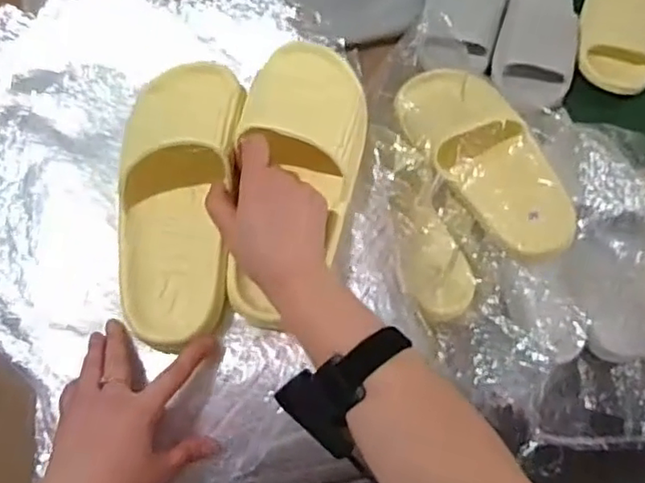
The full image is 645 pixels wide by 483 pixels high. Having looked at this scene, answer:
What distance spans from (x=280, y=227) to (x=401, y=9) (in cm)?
60.2

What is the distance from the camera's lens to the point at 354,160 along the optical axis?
1.875 feet

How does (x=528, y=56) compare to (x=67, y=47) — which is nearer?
(x=67, y=47)

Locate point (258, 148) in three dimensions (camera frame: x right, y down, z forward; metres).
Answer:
(-0.052, -0.076, 0.519)

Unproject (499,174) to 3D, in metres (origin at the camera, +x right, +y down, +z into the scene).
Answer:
(0.181, -0.068, 0.662)

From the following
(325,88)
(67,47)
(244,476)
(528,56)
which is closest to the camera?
(244,476)

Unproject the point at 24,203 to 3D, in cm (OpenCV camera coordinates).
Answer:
(-27.5, -3.5, 57.8)

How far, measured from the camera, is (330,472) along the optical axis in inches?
20.97

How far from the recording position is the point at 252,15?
64.4 centimetres

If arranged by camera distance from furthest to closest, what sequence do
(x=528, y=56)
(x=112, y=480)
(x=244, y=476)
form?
(x=528, y=56)
(x=244, y=476)
(x=112, y=480)

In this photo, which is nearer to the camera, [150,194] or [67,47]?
[150,194]

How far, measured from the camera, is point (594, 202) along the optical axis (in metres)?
0.663

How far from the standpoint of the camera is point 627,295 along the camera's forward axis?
2.383 ft

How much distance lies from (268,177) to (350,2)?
0.596m

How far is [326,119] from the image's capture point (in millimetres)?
556

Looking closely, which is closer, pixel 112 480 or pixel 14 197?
pixel 112 480

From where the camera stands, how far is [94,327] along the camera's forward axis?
0.554 meters

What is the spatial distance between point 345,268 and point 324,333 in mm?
91

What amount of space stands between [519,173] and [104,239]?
41.4cm

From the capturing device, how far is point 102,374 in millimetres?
497

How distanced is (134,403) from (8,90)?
0.350 meters

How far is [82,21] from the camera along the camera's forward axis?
63.3cm

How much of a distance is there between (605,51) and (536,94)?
0.137 m
